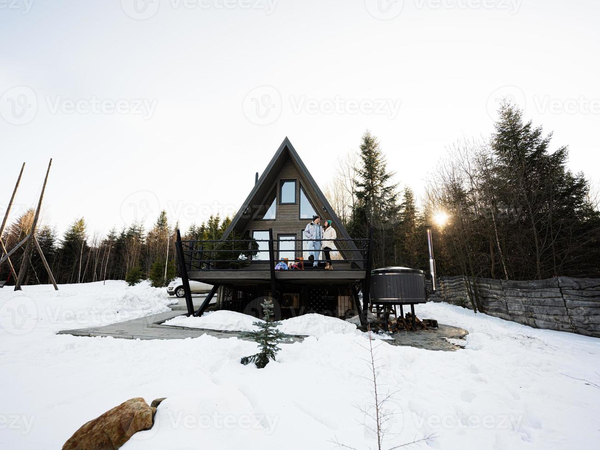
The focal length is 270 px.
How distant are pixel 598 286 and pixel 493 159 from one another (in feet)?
31.6

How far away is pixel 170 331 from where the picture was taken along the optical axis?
7.41m

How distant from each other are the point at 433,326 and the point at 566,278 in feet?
13.5

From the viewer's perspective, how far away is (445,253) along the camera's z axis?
1804cm

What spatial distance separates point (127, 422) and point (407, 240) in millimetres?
24793

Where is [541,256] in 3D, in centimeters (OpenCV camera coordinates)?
(1129, 148, 1292)

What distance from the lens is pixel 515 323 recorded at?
408 inches

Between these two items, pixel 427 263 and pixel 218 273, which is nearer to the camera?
pixel 218 273

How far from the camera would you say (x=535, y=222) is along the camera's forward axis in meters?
12.9

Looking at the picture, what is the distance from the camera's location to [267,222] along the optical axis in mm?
12794

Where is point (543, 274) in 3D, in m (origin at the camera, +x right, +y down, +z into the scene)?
(11.46, 2.33, 12.99)

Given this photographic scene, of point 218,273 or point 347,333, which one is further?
point 218,273

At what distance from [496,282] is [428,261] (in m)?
11.4

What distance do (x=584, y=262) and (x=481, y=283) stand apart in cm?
472

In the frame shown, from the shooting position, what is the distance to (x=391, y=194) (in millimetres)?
25814

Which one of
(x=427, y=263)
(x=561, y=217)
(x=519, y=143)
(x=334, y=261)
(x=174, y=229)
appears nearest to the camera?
(x=334, y=261)

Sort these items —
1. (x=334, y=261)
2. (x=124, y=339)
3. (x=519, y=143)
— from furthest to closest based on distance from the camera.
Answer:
(x=519, y=143), (x=334, y=261), (x=124, y=339)

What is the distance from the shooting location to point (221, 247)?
12.1 m

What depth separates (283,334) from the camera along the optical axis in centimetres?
457

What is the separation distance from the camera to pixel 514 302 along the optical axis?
35.1 ft

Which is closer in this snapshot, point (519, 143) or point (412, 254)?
point (519, 143)

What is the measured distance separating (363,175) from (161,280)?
22.3 metres

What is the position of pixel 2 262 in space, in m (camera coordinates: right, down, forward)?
(-17.63, 2.24, 15.52)
